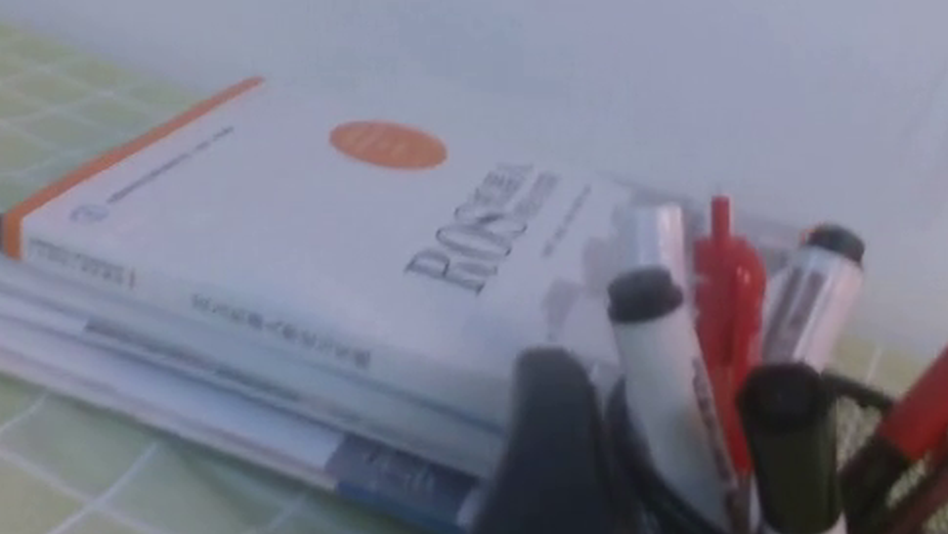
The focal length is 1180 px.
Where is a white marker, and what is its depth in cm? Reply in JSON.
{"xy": [653, 327], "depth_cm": 23.0}
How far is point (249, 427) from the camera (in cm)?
37.4
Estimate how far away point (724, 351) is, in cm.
25.6
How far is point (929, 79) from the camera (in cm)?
50.5
